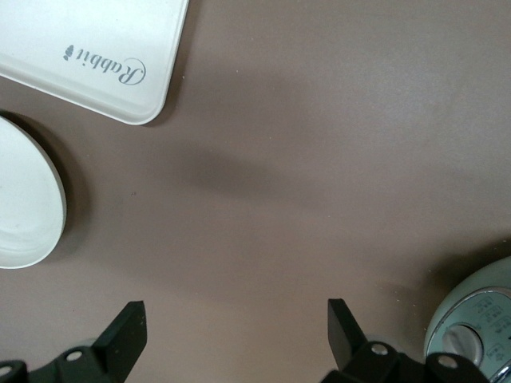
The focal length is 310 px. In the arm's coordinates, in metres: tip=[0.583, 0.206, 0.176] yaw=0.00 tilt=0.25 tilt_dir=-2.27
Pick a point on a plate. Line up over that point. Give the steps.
Plate: at (33, 197)
Going straight down, the gripper lands at: (273, 197)
Offset right in the image ≈ -0.291 m
Offset up in the image ≈ -0.008 m
Image right, in the arm's axes = (cos(yaw), sin(yaw)) = (cos(0.00), sin(0.00)) = (1.000, 0.000)
Image up, in the arm's axes = (-sin(yaw), cos(yaw)) = (0.000, 1.000)
Move = offset right × image right + offset up × image up = -0.291 × (1.000, 0.000) + (-0.008) × (0.000, 1.000) = (-0.291, -0.008) m
Target = tip + move = (0.583, 0.206) + (-0.291, -0.008) = (0.292, 0.198) m
Distance to move = √((-0.291)² + (-0.008)²) = 0.291 m
Lined up to begin with (within 0.02 m)? 0.291 ≥ 0.02, so no
